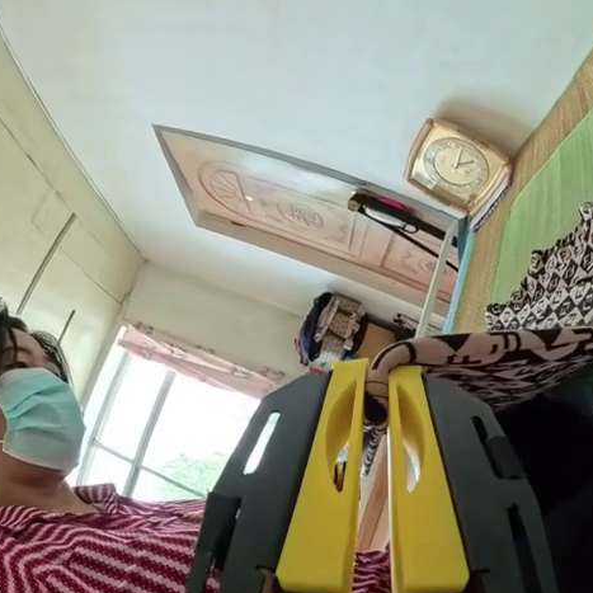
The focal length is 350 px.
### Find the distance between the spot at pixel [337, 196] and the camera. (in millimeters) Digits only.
1988

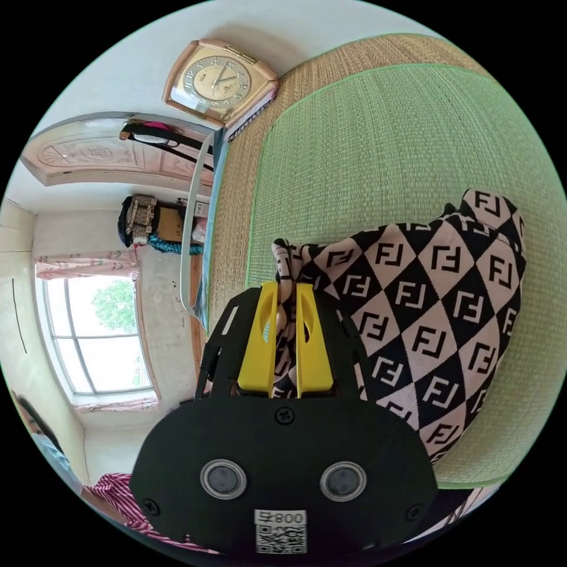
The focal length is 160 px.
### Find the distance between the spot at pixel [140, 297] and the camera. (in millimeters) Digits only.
1999

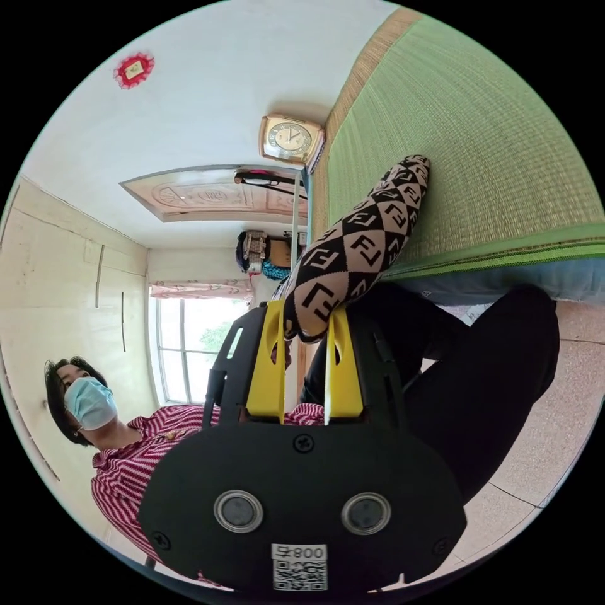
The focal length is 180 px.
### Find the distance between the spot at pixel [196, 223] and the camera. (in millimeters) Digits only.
2017

